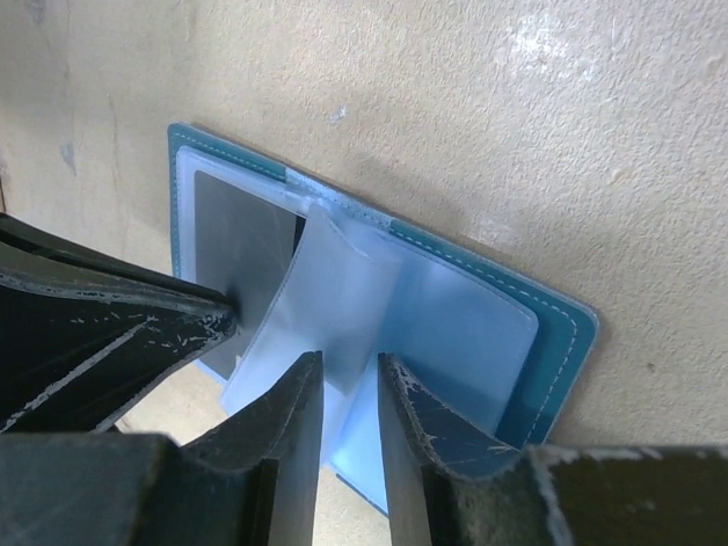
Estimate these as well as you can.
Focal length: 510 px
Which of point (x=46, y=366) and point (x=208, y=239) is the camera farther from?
point (x=208, y=239)

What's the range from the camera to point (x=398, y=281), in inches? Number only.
5.4

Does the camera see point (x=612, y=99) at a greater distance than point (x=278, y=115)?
no

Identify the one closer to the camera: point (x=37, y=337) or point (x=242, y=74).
point (x=37, y=337)

